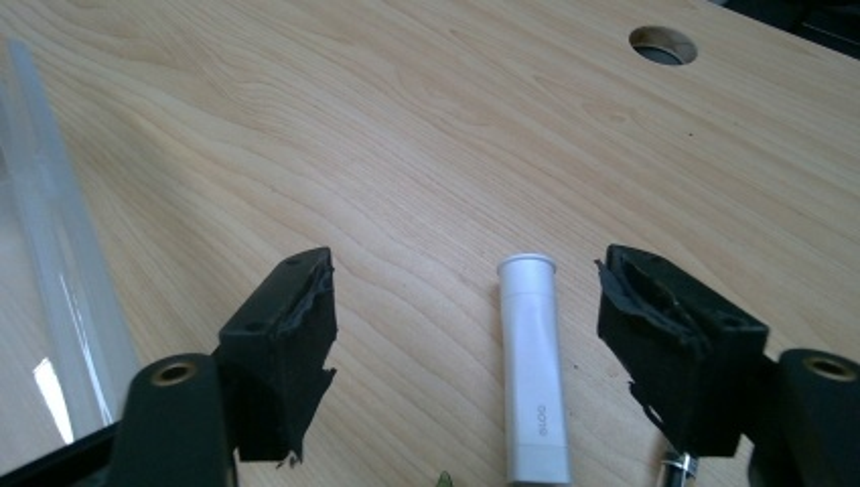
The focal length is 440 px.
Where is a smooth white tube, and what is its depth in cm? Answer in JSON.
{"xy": [534, 374], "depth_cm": 16.7}
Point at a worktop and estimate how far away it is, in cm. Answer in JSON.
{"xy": [406, 122], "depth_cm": 26.9}
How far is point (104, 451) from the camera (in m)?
0.059
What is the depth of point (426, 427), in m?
0.176
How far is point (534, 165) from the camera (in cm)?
25.5
